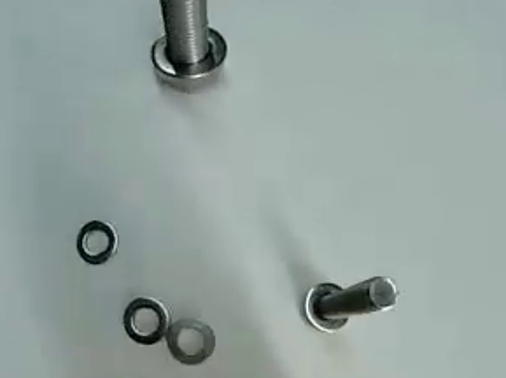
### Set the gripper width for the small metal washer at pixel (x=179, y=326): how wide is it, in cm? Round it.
2

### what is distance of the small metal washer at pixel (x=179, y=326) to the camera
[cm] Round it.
15

